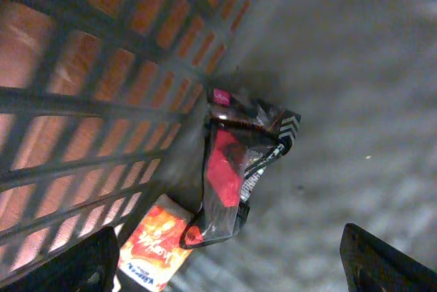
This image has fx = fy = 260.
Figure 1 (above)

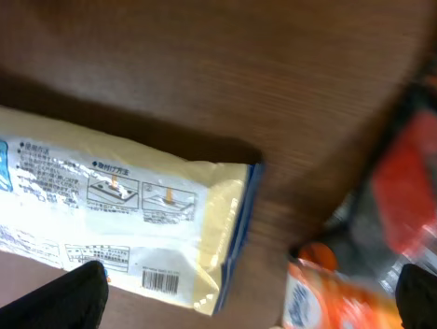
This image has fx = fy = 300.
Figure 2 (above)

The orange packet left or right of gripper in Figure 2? right
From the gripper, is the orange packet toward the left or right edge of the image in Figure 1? left
